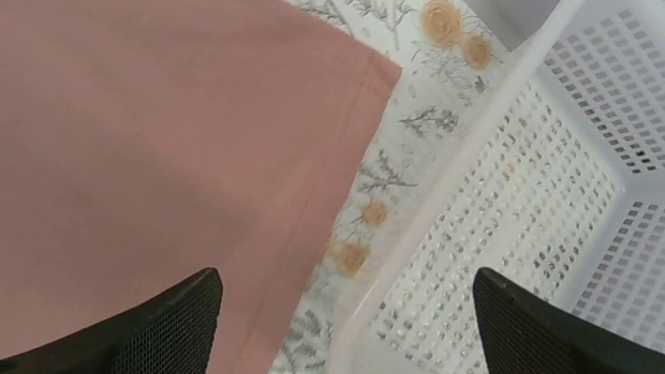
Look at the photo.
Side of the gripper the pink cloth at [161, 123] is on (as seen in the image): left
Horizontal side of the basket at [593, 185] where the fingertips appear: left
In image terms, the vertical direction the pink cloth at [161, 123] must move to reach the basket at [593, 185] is down.
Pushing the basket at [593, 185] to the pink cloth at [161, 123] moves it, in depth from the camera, closer
